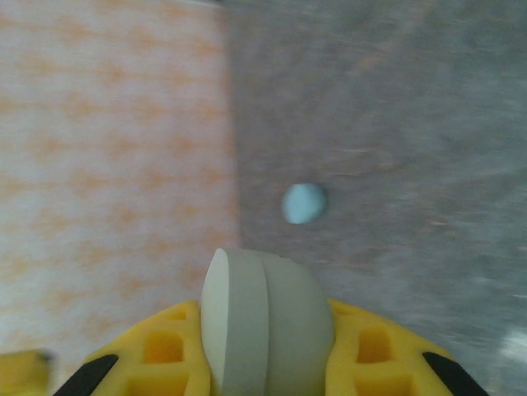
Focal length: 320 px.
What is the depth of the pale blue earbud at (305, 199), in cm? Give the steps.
True span ≈ 5.1 cm
Edge pixels: (305, 183), (305, 223)
Apparent span = 223 - 183 = 40 px
Depth = focal length · true span / apparent span = 320 · 5.1 / 40 = 40.8 cm
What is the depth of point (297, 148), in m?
0.432
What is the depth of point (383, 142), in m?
0.298
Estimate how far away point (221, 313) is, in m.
0.062
